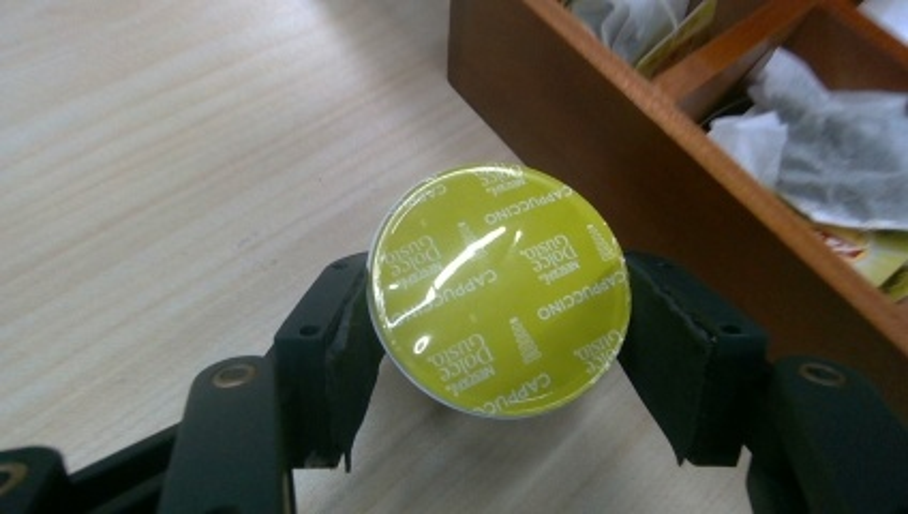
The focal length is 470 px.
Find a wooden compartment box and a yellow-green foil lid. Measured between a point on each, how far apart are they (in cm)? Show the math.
Wooden compartment box: at (596, 123), depth ≈ 11.4 cm
Yellow-green foil lid: at (500, 288), depth ≈ 8.7 cm
Offset in the image plane ≈ 4.7 cm
Depth offset = 11.4 − 8.7 = 2.7 cm
Distance = √(offset in the image plane² + depth offset²) = √(4.7² + 2.7²) = 5.4 cm
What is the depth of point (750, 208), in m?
0.09
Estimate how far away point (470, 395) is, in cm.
8.1
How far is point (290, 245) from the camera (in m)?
0.14
